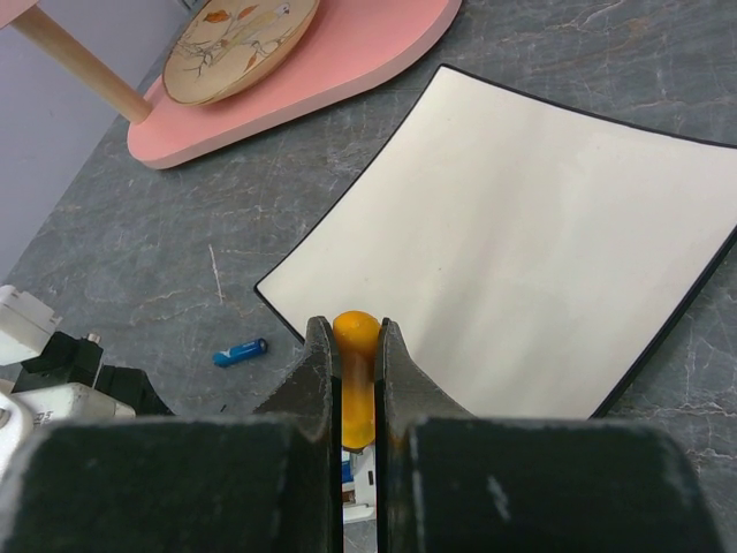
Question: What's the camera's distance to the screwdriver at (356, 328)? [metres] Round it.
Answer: around 0.13 m

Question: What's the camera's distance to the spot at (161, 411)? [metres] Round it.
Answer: around 0.21 m

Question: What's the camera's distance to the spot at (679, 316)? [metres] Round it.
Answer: around 0.20 m

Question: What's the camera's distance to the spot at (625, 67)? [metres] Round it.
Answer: around 0.28 m

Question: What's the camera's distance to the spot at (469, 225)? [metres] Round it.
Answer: around 0.27 m

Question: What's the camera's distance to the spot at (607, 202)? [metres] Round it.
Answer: around 0.24 m

